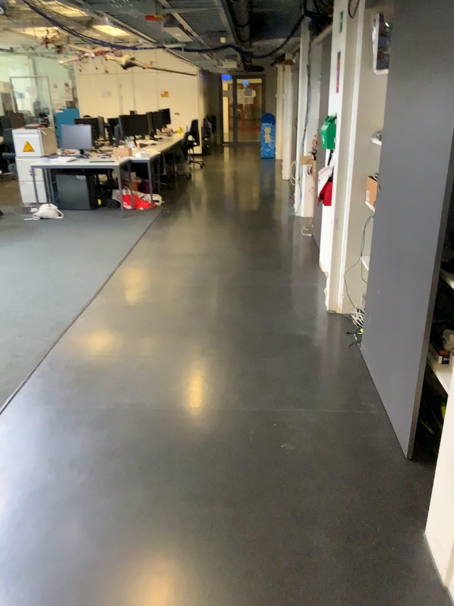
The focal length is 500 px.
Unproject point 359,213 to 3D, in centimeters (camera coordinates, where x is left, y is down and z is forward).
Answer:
(-85, -53, 322)

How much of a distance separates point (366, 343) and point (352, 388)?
328 mm

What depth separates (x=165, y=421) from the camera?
2580 mm

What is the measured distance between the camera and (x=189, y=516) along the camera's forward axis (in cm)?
200

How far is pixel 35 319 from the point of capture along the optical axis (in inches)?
148

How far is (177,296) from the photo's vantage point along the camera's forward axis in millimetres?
4180

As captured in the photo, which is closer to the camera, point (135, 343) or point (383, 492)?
point (383, 492)

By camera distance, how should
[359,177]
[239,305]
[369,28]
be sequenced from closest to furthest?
[369,28] → [359,177] → [239,305]

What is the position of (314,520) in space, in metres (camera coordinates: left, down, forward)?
(-0.34, 0.87, 1.96)

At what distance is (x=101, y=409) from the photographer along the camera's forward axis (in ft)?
8.79

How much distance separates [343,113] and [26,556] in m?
3.07

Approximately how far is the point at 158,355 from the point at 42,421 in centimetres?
88

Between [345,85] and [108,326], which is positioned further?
[108,326]

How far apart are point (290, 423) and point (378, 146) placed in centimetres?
151

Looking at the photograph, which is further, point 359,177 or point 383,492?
point 359,177

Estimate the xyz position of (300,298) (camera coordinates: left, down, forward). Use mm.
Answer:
(-600, 15, 4070)

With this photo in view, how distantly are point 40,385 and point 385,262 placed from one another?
203 centimetres

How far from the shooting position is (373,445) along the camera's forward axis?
236cm

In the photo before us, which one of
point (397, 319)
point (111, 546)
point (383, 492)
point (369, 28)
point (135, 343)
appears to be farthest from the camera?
point (135, 343)

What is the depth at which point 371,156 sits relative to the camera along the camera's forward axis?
9.47ft

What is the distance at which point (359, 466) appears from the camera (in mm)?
2232

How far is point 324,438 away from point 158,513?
87 centimetres

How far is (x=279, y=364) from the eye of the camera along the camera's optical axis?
3.09 meters
